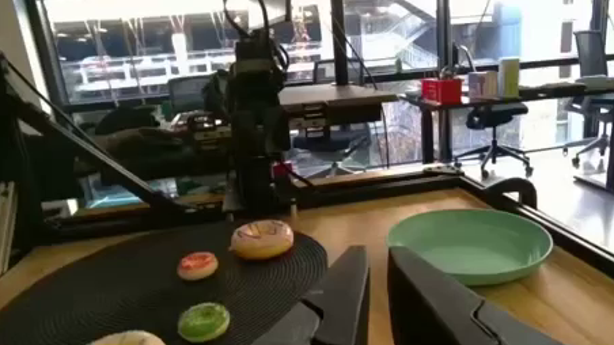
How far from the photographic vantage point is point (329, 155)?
11.680 feet

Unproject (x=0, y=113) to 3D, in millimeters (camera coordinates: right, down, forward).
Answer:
(-442, -85, 675)

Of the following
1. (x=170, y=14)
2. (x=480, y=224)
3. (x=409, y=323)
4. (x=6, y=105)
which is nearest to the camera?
(x=409, y=323)

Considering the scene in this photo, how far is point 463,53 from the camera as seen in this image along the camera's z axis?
11.265 feet

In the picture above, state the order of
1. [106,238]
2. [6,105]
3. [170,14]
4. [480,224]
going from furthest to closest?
1. [170,14]
2. [106,238]
3. [6,105]
4. [480,224]

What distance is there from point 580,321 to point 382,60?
128.34 inches

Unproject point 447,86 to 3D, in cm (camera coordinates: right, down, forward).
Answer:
(76.4, -46.6, 235.0)

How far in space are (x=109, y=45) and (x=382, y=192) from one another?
3.099m

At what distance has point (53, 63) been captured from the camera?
129.29 inches

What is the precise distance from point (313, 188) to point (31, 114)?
45.2 centimetres

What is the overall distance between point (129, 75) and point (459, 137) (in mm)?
2613

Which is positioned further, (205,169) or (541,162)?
(541,162)

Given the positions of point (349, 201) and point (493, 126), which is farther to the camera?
point (493, 126)

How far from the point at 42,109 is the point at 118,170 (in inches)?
5.43

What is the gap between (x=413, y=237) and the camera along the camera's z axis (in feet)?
1.922

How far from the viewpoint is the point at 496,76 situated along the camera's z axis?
2.352m

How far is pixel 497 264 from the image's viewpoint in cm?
50.0

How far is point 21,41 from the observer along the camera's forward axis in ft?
9.866

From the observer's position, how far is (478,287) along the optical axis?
18.18 inches

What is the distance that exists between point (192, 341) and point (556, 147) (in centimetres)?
400.3

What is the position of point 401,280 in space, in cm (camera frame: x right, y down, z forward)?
(1.9, 2.2, 8.8)

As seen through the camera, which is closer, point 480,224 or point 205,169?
point 480,224

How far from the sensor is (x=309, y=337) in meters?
0.062
